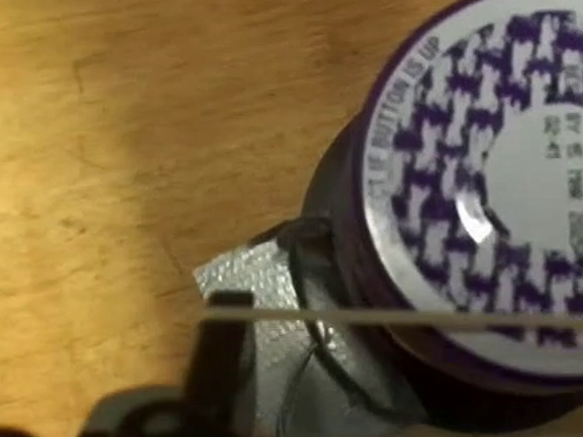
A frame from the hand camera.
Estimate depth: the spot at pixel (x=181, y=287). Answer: Depth: 28.8 cm.
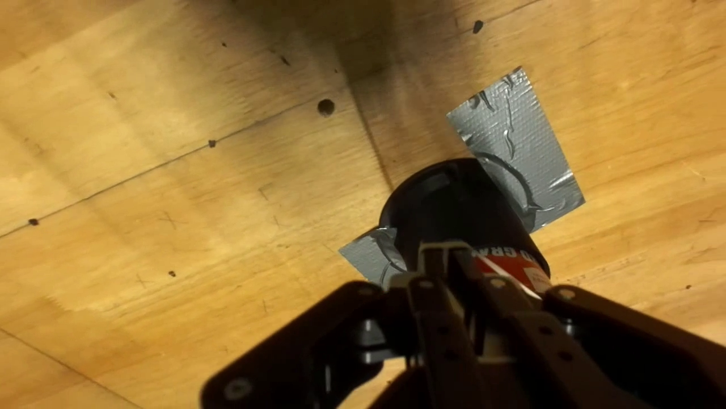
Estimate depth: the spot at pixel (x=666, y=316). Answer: Depth: 41.4 cm.
